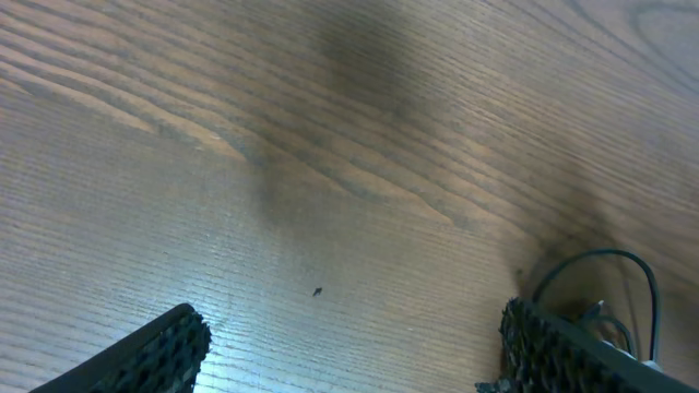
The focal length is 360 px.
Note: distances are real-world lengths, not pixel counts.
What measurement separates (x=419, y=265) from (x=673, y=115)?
297mm

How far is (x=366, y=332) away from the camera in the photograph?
0.829 ft

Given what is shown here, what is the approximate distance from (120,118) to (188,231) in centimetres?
8.5

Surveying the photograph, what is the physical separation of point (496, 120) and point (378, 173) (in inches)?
4.42

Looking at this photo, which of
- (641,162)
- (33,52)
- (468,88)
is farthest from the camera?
(641,162)

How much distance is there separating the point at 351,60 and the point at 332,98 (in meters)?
0.034

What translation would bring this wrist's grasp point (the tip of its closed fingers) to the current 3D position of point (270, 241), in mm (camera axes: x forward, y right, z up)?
(147, -55, 3)

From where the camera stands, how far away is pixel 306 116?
0.254m

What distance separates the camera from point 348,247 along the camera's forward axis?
254mm

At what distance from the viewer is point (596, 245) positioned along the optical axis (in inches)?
11.99

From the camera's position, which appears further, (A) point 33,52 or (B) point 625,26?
(B) point 625,26

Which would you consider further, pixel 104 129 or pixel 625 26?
pixel 625 26

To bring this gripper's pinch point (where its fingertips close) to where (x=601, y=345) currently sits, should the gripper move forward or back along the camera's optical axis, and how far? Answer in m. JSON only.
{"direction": "back", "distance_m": 0.024}

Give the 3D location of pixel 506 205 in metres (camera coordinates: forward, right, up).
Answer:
(0.287, 0.125, -0.007)

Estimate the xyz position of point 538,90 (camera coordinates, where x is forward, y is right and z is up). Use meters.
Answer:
(0.303, 0.161, 0.092)

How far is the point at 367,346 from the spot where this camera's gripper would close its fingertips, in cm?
17.3

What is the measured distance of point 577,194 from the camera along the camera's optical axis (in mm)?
304

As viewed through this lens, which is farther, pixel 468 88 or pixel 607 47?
pixel 607 47

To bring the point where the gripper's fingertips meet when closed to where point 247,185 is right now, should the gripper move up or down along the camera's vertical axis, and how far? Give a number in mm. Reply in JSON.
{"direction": "up", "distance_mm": 42}

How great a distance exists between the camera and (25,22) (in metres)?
0.218

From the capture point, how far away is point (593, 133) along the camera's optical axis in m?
0.313

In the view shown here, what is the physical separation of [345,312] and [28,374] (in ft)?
0.624

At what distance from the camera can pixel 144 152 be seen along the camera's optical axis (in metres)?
0.228

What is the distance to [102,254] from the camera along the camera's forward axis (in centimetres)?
21.8

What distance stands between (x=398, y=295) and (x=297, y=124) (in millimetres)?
143

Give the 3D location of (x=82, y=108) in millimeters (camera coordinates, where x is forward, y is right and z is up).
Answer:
(222, -170, 56)

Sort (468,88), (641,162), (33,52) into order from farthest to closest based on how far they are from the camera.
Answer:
(641,162)
(468,88)
(33,52)
